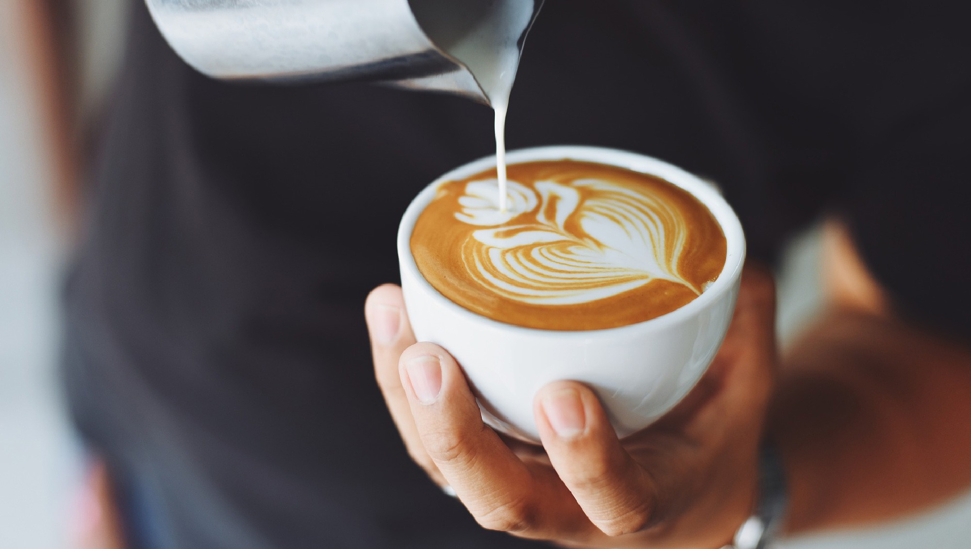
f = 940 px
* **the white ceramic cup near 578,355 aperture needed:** 8.8 centimeters
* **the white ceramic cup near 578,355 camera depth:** 24.9 centimeters
